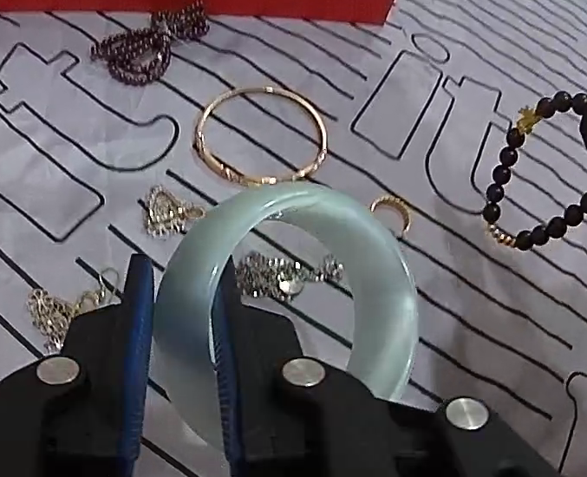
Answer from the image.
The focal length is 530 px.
[request] Seen from the camera, which is farther off, the spot at pixel (154, 146) or the spot at pixel (434, 53)?
A. the spot at pixel (434, 53)
B. the spot at pixel (154, 146)
[reply] A
[request] Does the spot at pixel (207, 93) lie farther from the camera than the spot at pixel (55, 138)?
A. No
B. Yes
[reply] B
[request] What's the distance between the spot at pixel (55, 429) and the spot at pixel (55, 138)?
A. 17 cm
B. 50 cm
C. 30 cm
[reply] A
[request] What's the range from the camera to the spot at pixel (46, 56)?
A. 23 cm
B. 12 cm
C. 7 cm
D. 42 cm
[reply] A
[request] distance from camera to the spot at pixel (55, 429)?
A. 21 cm
B. 7 cm
C. 12 cm
D. 36 cm
[reply] B
[request] What is the distance between the camera and the spot at pixel (189, 407)?
A. 18 cm
B. 12 cm
[reply] B
[request] Judging from the image, how far is the spot at pixel (46, 56) from the spot at pixel (434, 53)?
A. 22 cm
B. 11 cm
[reply] A
[request] How much is the distance from the spot at pixel (154, 146) to the spot at pixel (207, 93)?
A. 9 cm
B. 2 cm
C. 4 cm
D. 19 cm
[reply] C
